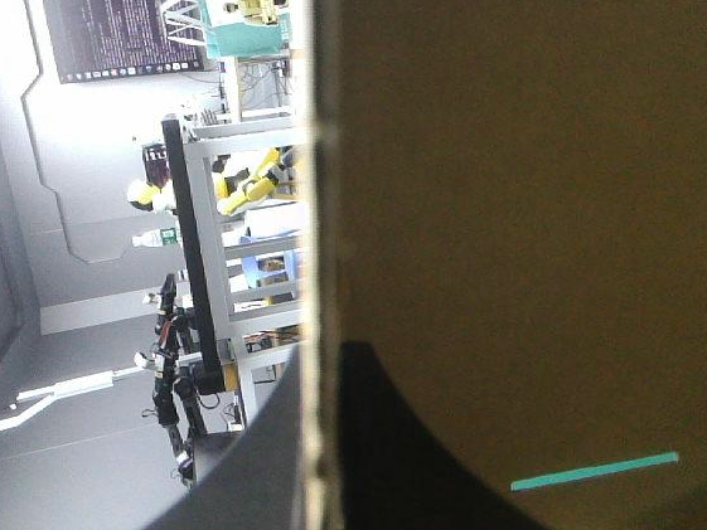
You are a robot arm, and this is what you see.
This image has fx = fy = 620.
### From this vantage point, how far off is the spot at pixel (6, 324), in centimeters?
481.0cm.

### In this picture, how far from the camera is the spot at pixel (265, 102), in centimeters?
482.1cm.

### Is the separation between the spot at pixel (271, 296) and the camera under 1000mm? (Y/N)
N.

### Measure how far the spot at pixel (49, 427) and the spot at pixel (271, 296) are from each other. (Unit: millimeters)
2240mm.

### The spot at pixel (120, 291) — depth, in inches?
204.0in.

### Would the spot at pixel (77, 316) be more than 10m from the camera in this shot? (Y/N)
N.

